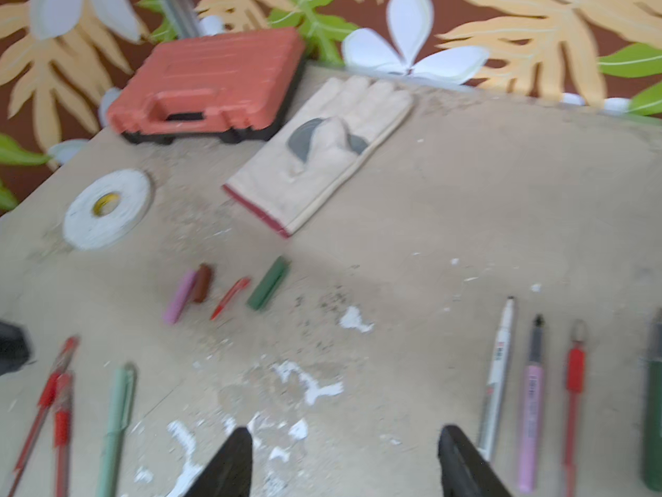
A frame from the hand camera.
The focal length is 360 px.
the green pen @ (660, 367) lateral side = right
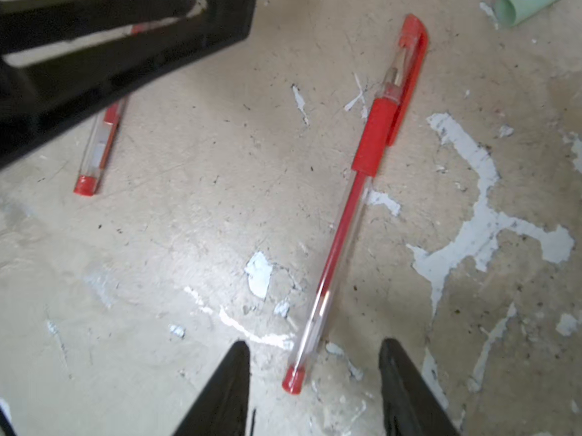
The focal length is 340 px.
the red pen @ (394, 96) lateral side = right
